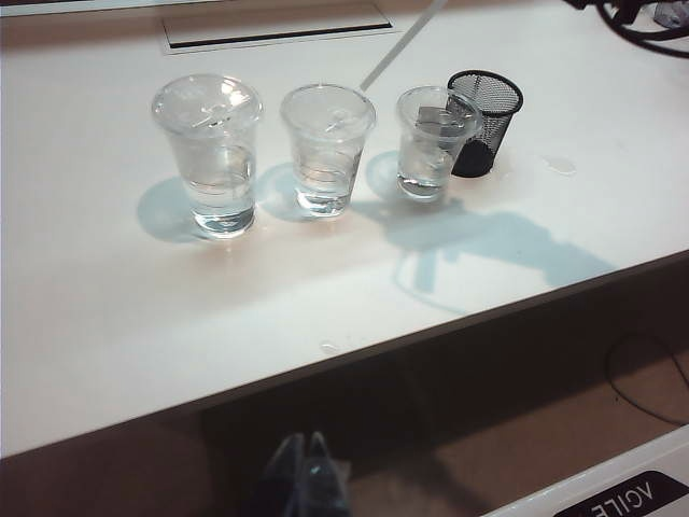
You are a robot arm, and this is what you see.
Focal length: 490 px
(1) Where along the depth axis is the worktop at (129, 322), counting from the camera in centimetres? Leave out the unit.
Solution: 46.1
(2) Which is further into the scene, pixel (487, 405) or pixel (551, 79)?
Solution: pixel (487, 405)
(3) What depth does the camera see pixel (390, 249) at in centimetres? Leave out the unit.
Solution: 54.9
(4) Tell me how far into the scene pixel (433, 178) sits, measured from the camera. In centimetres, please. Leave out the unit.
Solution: 57.2
